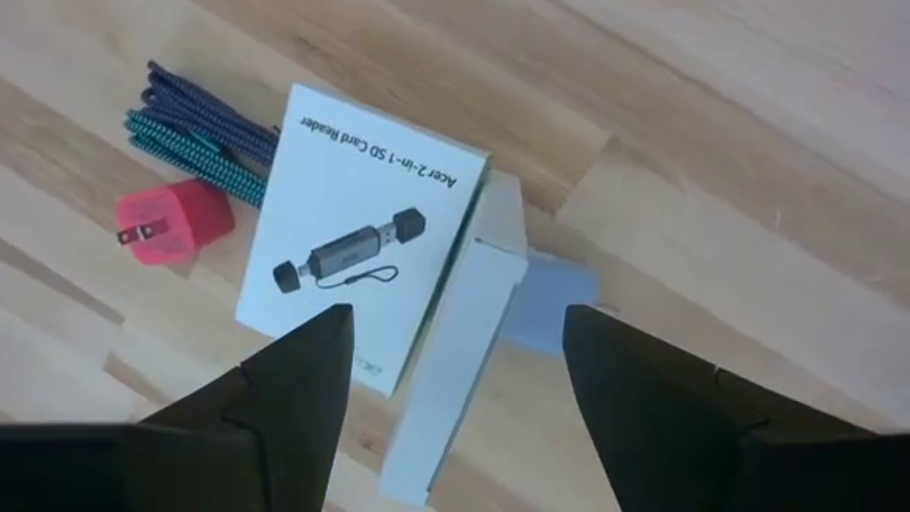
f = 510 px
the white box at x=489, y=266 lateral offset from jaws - 0.3 in to the right
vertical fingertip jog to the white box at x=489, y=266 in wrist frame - 0.2 in up
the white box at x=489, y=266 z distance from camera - 4.8 in
